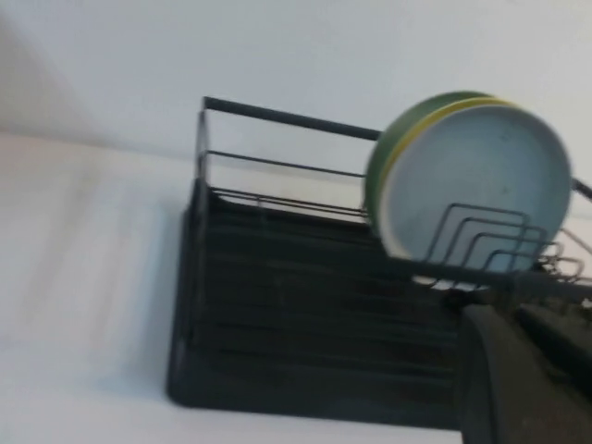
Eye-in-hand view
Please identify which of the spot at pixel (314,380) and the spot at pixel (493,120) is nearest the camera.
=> The spot at pixel (314,380).
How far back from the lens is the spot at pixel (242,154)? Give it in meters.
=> About 0.747 meters from the camera.
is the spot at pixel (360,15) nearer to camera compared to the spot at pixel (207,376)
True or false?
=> false
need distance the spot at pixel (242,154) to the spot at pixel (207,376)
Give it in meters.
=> ~0.422 meters
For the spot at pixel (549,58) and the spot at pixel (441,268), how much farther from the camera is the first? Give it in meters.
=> I'd say 0.287 meters.
